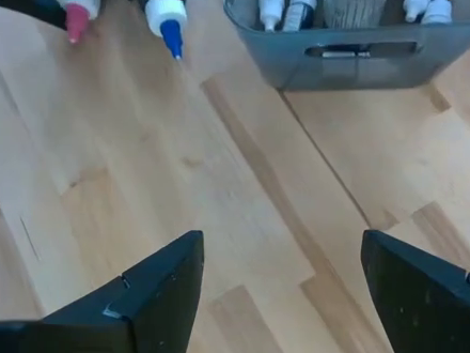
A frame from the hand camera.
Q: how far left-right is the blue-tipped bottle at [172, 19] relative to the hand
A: 70 millimeters to the left
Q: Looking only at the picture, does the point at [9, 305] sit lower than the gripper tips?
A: Yes
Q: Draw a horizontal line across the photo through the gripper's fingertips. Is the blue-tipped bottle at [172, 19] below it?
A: No
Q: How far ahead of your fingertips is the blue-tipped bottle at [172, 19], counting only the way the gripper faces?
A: Roughly 167 millimeters
